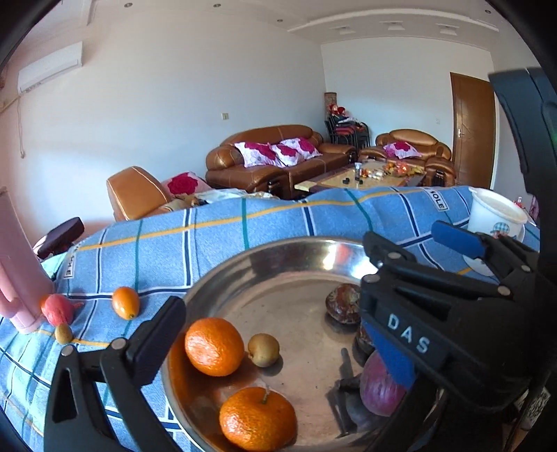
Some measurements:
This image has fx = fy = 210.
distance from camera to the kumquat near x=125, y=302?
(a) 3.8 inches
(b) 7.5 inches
b
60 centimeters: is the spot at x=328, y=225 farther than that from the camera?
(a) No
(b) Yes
a
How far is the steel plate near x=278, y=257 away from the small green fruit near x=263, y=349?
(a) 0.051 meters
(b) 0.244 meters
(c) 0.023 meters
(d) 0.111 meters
d
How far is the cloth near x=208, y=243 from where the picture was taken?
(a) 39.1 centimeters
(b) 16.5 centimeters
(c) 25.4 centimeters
c
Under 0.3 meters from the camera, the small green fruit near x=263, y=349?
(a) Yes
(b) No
a
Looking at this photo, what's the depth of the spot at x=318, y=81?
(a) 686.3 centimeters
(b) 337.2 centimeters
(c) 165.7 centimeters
b
